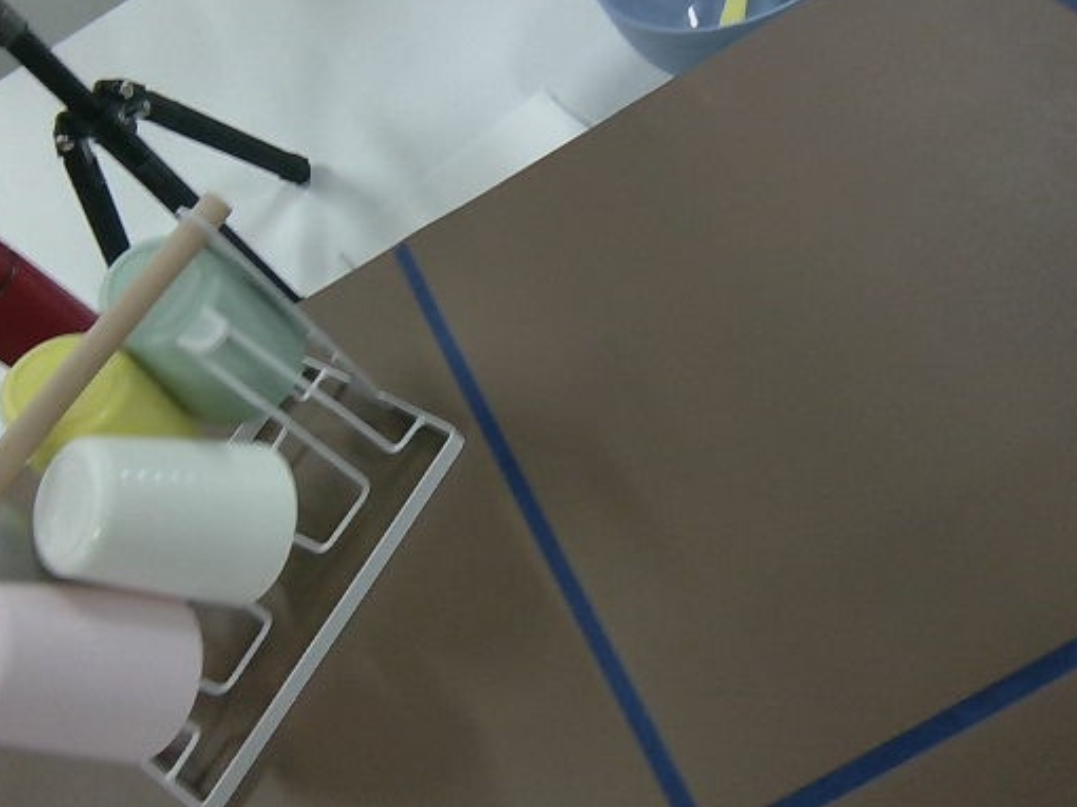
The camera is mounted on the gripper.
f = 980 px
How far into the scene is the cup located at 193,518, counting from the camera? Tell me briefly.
The range from the camera to the cup located at 193,518 is 35.4cm.
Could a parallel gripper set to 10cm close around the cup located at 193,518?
Yes.
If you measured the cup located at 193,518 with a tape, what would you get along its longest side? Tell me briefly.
The estimated length of the cup located at 193,518 is 9.0cm.
